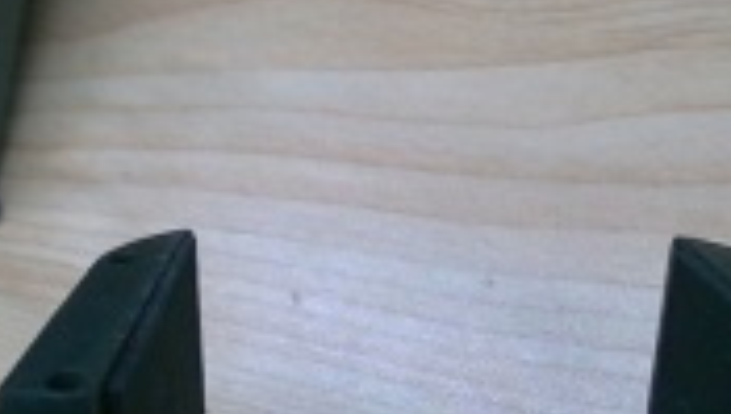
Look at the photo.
[request] how far is pixel [256, 361] from pixel [494, 349] in real life
Use centimeters.
[reply] The distance separating pixel [494, 349] and pixel [256, 361] is roughly 4.0cm.
[request] What depth would a depth sensor at the camera report for pixel [10, 265] in centimeters?
[reply] The distance from the camera to pixel [10, 265] is 17.1cm.
[request] From where this photo was taken, how far away is pixel [494, 349] in centimeters?
[reply] The estimated depth of pixel [494, 349] from the camera is 14.9cm.
[request] Pixel [169, 48] is how far from the camera in centimeters?
[reply] Along the camera's viewing axis, pixel [169, 48] is 19.9cm out.
